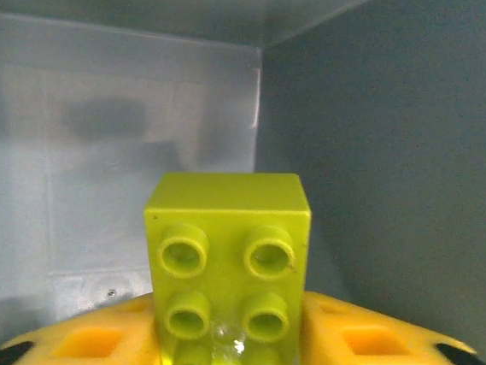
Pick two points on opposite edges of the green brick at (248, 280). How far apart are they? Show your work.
Physical size ≈ 3.2 cm
Endpoints: (152, 280), (303, 281)
Size in pixels = sqrt((303 - 152)^2 + (281 - 280)^2) = 151 px
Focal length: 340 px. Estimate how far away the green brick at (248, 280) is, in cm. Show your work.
Distance = focal length * physical size / size in pixels = 340 * 3.2 / 151 = 7.2 cm
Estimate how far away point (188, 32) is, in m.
0.135
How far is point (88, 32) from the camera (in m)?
0.127
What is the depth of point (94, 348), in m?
0.072
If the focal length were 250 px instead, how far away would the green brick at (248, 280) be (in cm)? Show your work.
Distance = focal length * physical size / size in pixels = 250 * 3.2 / 151 = 5.3 cm
